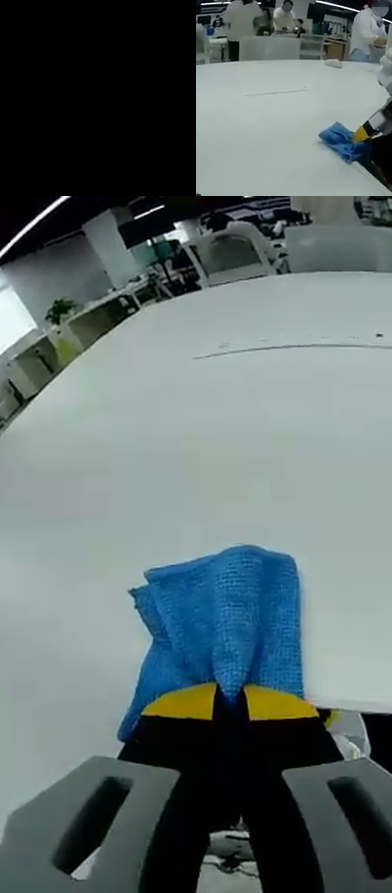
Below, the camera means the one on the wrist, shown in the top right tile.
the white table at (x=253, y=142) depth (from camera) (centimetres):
41.0
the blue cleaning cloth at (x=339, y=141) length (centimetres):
10.9
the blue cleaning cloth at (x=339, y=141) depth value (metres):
0.388
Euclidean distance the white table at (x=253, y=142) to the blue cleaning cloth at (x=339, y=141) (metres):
0.192
